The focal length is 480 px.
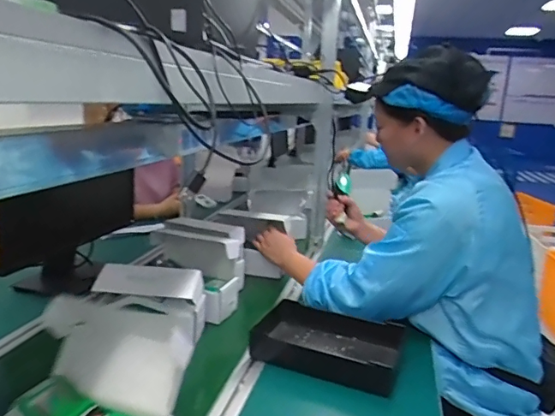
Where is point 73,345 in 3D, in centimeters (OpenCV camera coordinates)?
(-27.8, 18.7, 65.2)

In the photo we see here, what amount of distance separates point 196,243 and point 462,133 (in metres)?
0.58

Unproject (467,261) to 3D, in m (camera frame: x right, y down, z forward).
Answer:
(0.338, 0.095, 0.855)

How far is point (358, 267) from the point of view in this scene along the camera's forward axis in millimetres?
960

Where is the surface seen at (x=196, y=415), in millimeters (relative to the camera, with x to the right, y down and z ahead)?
(-154, 394, 911)

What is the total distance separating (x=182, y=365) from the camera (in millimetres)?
600

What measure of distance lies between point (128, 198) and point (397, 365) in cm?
81.4

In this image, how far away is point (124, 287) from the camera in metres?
0.84

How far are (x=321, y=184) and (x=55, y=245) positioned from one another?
74.6cm

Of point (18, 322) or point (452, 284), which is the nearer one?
point (452, 284)

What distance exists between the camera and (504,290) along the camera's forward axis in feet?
2.91

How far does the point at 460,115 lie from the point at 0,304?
103.6 cm

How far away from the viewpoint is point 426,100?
88.7 centimetres

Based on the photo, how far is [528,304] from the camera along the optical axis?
2.987ft

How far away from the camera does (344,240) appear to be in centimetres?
140.6

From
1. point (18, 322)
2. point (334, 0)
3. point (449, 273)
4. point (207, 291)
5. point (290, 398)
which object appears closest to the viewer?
point (290, 398)

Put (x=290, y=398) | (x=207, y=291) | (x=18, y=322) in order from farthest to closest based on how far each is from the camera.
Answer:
(x=18, y=322), (x=207, y=291), (x=290, y=398)

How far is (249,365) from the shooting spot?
844mm

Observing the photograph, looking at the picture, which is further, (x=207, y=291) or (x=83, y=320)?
(x=207, y=291)

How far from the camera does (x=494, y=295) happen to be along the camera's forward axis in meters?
0.88

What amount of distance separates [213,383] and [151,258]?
31.8 cm

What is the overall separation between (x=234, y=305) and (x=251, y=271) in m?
0.20

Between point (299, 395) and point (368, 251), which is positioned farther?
point (368, 251)
